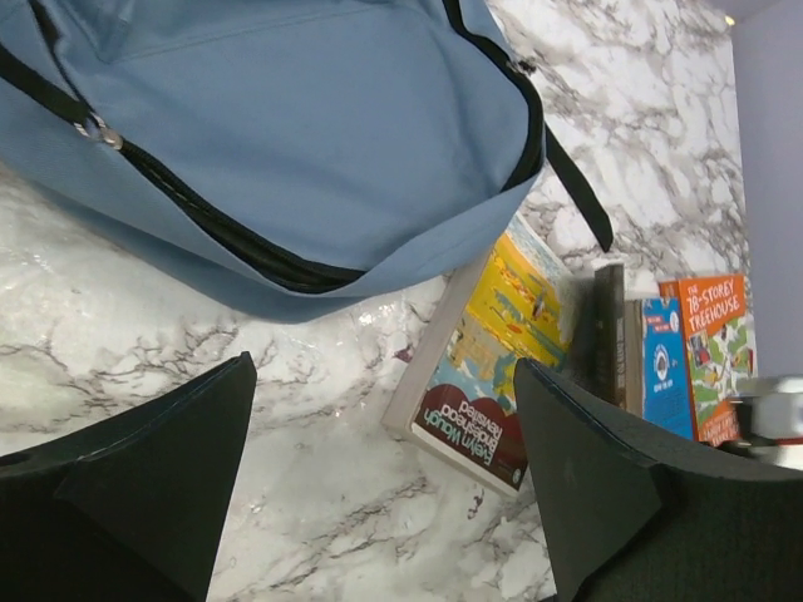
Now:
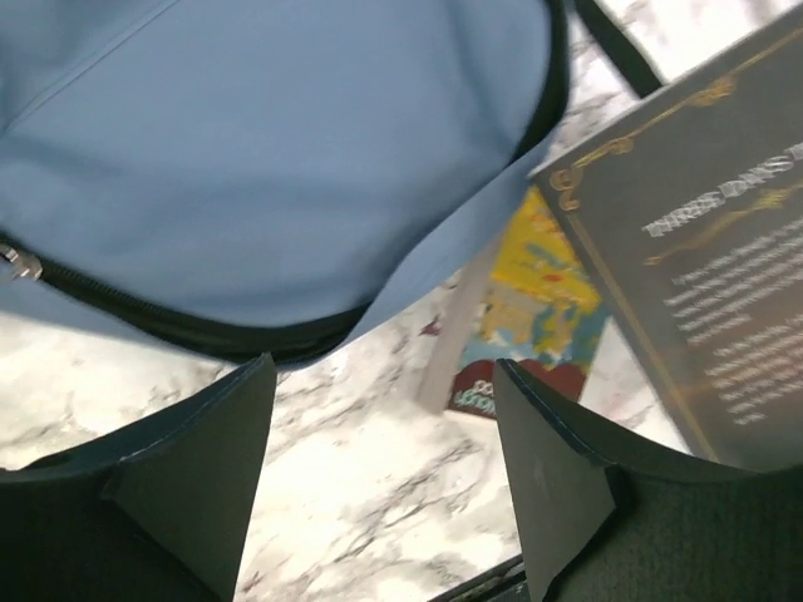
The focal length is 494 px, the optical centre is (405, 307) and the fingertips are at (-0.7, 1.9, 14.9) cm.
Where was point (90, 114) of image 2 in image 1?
[180, 74]
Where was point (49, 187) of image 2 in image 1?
[139, 103]
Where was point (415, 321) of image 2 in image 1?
[391, 344]
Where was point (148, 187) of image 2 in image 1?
[212, 134]
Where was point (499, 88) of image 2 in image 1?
[490, 149]
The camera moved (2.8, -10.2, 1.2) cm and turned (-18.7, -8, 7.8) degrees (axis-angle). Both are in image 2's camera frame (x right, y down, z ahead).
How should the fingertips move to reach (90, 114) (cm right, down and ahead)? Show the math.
In image 1: (180, 74)
Lens distortion: small
Corrected for the turn = (180, 74) rotated by (18.7, 8, -7.8) degrees = (173, -105)
Parallax in y = -105 - 114 = -219 px
Pixels from centre = -105 - 307 = -412 px
Depth = (focal length * move down - pixels from centre * move ahead) / parallax = (494 * (-10.2) - (-412) * 1.2) / (-219) = (-5038.8 - (-494.4)) / (-219) = -4544.4 / (-219) = 20.8 cm
Right of the camera ≈ -13.5 cm
Down from the camera ≈ -8.2 cm
Offset = (right, down, depth) - fingertips = (-13.5, -8.2, 20.8) - (-0.7, 1.9, 14.9) = (-12.8, -10.1, 5.9) cm
If I closed now, would that point be between the fingertips? no
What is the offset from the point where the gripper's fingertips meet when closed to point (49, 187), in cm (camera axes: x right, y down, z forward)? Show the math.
In image 1: (139, 103)
Lens distortion: small
Corrected for the turn = (139, 103) rotated by (18.7, 8, -7.8) degrees = (141, -55)
Parallax in y = -55 - 187 = -242 px
Pixels from centre = -55 - 307 = -362 px
Depth = (focal length * move down - pixels from centre * move ahead) / parallax = (494 * (-10.2) - (-362) * 1.2) / (-242) = (-5038.8 - (-434.4)) / (-242) = -4604.4 / (-242) = 19.0 cm
Right of the camera ≈ -13.9 cm
Down from the camera ≈ -4.7 cm
Offset = (right, down, depth) - fingertips = (-13.9, -4.7, 19.0) - (-0.7, 1.9, 14.9) = (-13.2, -6.6, 4.1) cm
If I closed now, would that point be between the fingertips? no
